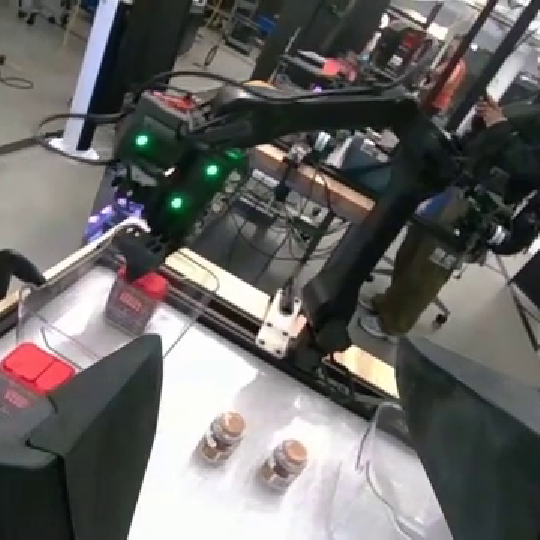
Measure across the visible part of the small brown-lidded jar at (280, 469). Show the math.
True span ≈ 6.7 cm
Edges: (268, 485), (302, 443)
Apparent span = √((302 - 268)² + (485 - 443)²) = 54 px
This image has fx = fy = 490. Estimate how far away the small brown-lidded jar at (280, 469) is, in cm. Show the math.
Distance from the camera = focal length · true span / apparent span = 490 · 6.7 / 54 = 60.8 cm
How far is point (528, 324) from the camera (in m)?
3.68
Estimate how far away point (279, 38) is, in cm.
329.0
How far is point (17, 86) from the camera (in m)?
3.36
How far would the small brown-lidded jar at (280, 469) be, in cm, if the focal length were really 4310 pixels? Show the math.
Distance from the camera = focal length · true span / apparent span = 4310 · 6.7 / 54 = 534.8 cm
